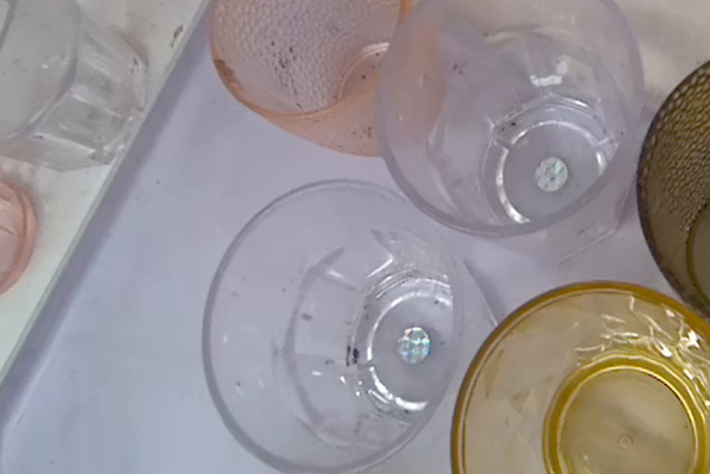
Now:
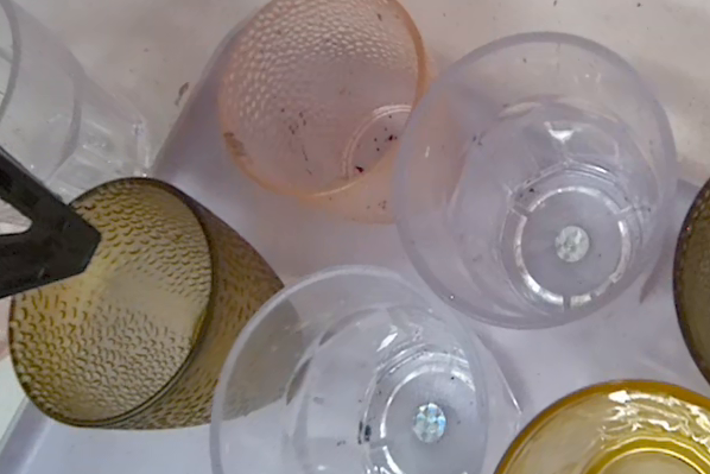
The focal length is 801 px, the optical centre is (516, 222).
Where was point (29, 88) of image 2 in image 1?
[26, 26]
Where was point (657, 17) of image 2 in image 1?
out of view
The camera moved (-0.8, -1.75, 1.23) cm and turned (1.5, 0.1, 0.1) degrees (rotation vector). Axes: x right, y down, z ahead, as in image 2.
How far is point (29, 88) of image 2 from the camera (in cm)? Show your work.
In image 1: (26, 26)
Lens distortion: small, but non-square pixels can throw off triangulation
Depth by eye ≈ 29.2 cm
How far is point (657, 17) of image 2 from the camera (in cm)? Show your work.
In image 1: out of view, so can't triangulate
Depth by eye ≈ 33.5 cm
